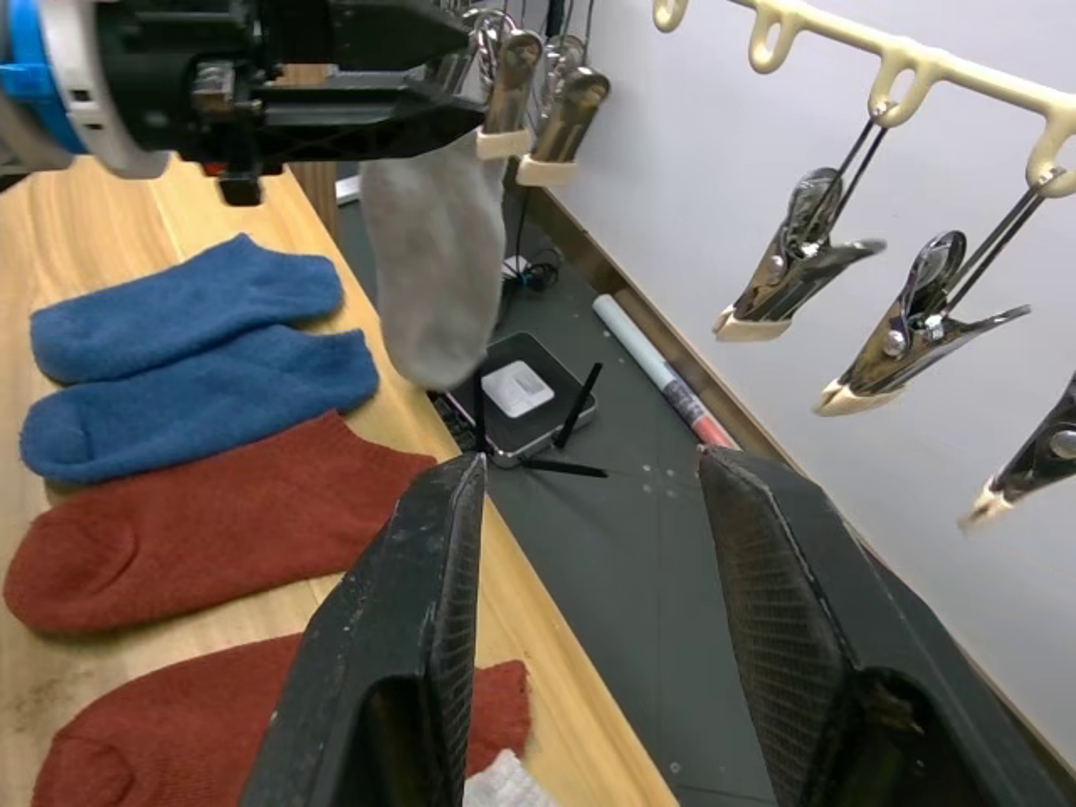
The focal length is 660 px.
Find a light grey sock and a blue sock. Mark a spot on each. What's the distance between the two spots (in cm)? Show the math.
Light grey sock: at (431, 205), depth: about 30.3 cm
Blue sock: at (118, 332), depth: about 37.8 cm
Offset across the image: about 20.3 cm
Depth offset = 37.8 - 30.3 = 7.5 cm
Total distance = sqrt(offset across the image^2 + depth offset^2) = sqrt(20.3^2 + 7.5^2) = 21.6 cm
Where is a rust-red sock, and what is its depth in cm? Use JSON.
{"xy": [192, 537], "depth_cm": 30.9}
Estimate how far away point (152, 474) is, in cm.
33.0
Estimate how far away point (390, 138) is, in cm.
22.4
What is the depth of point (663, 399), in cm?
126.8
